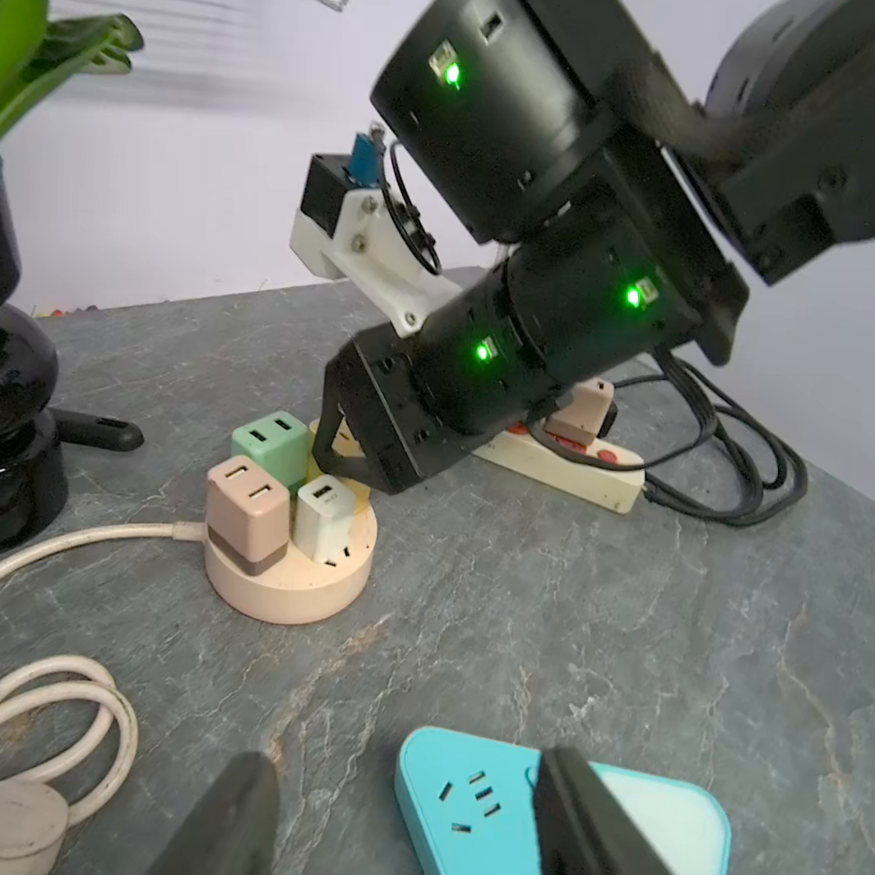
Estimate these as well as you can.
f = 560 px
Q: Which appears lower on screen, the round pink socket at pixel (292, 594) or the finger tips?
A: the finger tips
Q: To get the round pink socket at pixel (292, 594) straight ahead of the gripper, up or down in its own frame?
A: down
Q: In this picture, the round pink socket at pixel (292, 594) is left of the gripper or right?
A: left
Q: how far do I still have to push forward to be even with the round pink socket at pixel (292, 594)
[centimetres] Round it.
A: 17 centimetres
